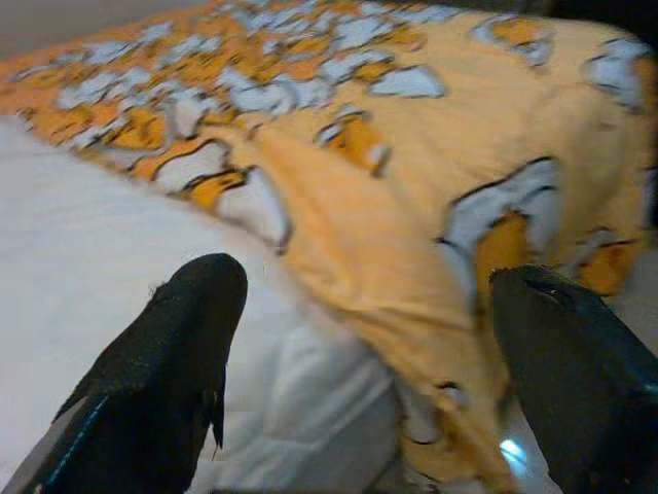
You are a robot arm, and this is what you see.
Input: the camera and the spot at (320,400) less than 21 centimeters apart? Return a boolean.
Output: False
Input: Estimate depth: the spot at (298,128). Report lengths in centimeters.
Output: About 56.5 centimeters
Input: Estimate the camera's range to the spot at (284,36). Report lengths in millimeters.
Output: About 935 millimeters
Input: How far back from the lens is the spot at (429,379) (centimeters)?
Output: About 36.7 centimeters
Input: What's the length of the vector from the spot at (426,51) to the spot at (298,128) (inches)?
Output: About 13.3 inches
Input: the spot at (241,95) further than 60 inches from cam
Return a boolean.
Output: False
